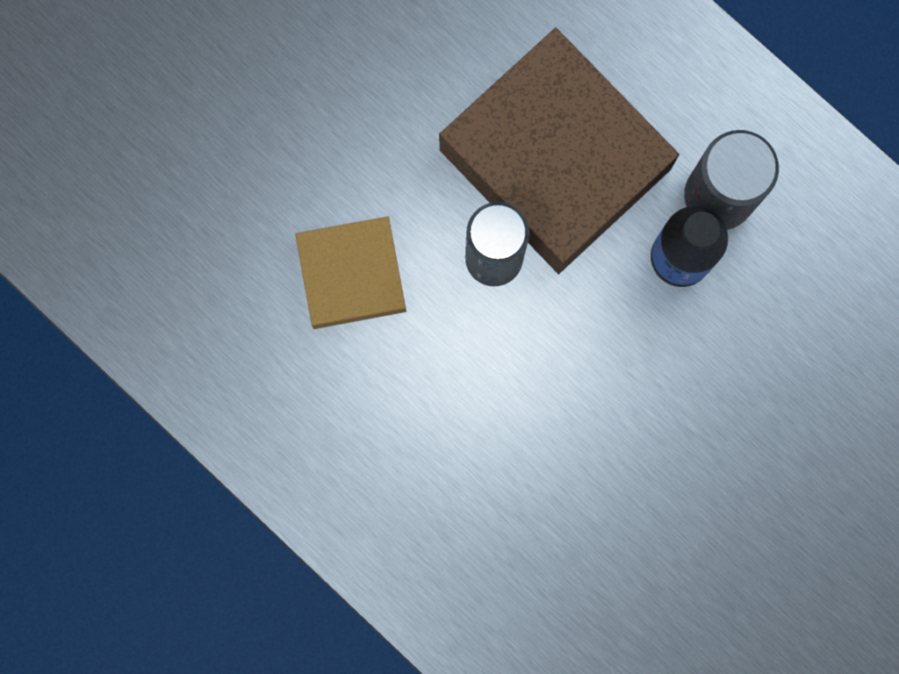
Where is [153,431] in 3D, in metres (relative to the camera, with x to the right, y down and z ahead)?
(-0.412, 0.131, 2.431)

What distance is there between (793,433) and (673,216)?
0.236 m

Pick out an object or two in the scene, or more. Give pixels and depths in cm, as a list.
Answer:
- box (557, 148): 154.5 cm

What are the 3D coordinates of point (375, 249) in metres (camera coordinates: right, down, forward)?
(-0.067, -0.079, 1.574)

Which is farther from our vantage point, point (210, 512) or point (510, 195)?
point (210, 512)

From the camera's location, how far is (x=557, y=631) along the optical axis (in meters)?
1.559

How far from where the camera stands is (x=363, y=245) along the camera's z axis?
1575 millimetres

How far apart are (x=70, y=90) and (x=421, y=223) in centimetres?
34.9

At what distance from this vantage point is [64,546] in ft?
7.912

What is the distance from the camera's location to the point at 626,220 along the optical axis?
160.5 cm

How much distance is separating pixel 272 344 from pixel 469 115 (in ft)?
0.897

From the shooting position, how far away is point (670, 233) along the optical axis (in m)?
1.500

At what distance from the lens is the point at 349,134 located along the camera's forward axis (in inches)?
63.60

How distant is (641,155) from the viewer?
1.544 meters

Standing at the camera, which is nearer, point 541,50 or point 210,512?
point 541,50

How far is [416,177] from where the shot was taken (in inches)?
63.40

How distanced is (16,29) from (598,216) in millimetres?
571
